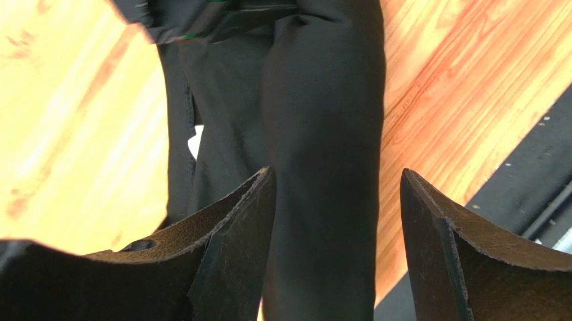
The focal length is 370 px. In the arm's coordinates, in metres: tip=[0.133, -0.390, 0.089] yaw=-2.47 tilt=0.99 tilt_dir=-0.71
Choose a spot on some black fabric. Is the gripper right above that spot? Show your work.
Black fabric: pixel (286, 83)
Where the gripper would land: (370, 177)
Gap right in the image ~ -0.043 m
Gap up in the image ~ 0.052 m
Image right, in the arm's axes = (cos(yaw), sin(yaw)) = (cos(-2.47), sin(-2.47)) = (-0.783, -0.622)
Image up, in the arm's axes = (-sin(yaw), cos(yaw)) = (0.622, -0.783)
Move = gap right * image right + gap up * image up = -0.043 * (-0.783, -0.622) + 0.052 * (0.622, -0.783) = (0.066, -0.014) m
Goal = tip + move = (0.133, -0.390) + (0.066, -0.014) = (0.199, -0.404) m
Distance to move = sqrt(0.066**2 + (-0.014)**2) = 0.067 m
Lined up (within 0.02 m)? 0.067 >= 0.02, so no
